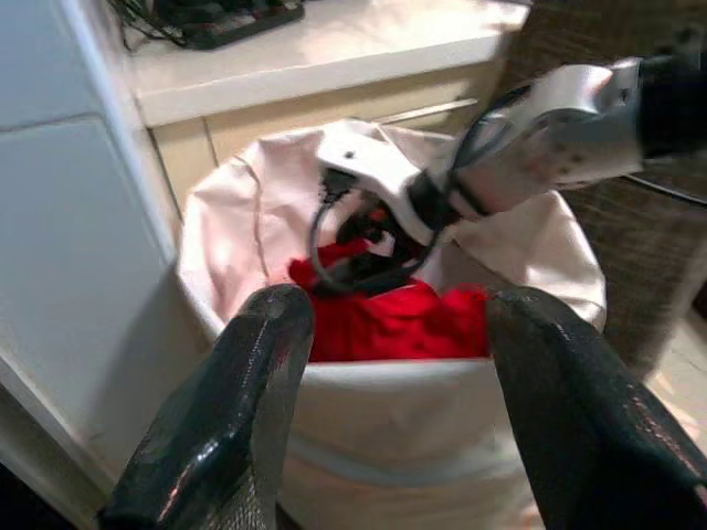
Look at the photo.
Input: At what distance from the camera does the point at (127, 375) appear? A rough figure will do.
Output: 377 mm
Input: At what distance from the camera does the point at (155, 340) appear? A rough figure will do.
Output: 369 mm
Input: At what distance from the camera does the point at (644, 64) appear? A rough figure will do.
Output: 221 mm
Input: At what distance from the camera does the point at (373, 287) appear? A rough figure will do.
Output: 330 mm
